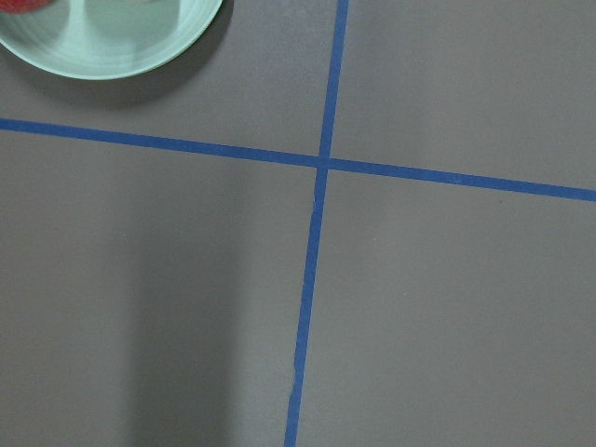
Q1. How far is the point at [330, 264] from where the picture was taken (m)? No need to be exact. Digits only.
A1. 0.39

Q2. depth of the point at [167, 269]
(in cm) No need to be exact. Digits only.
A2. 38

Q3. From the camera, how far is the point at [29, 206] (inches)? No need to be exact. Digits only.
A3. 15

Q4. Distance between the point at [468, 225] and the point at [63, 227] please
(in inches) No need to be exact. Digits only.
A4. 14

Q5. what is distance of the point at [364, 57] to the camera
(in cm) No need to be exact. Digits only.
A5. 40

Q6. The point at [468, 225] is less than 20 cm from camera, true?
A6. no

